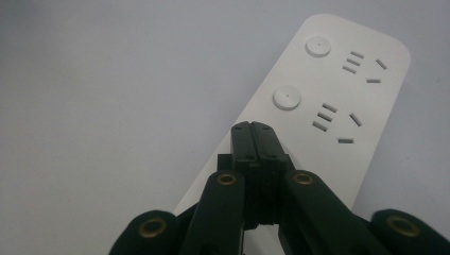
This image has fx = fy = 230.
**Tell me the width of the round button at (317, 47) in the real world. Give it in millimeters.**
15 millimeters

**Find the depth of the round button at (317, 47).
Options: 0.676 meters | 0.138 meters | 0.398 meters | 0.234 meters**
0.138 meters

